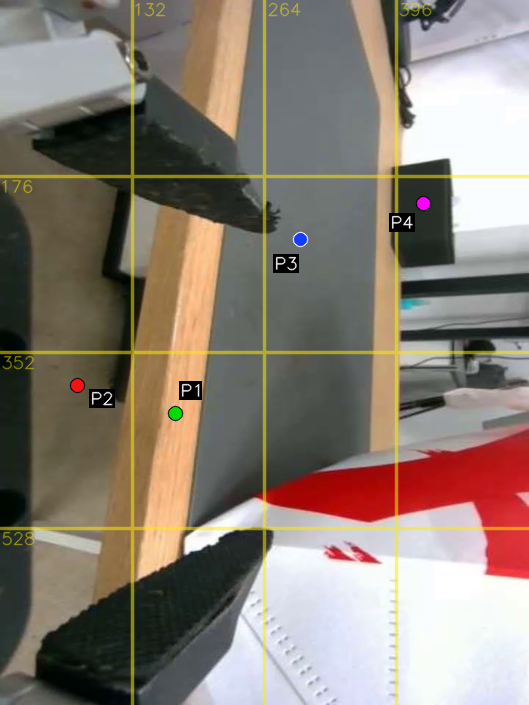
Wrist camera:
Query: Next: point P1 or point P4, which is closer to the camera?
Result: point P1
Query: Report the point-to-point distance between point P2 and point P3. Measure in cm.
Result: 92.1 cm
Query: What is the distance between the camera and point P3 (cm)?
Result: 40.4 cm
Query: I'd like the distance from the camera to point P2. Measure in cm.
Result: 115.1 cm
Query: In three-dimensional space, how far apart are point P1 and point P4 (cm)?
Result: 73.4 cm
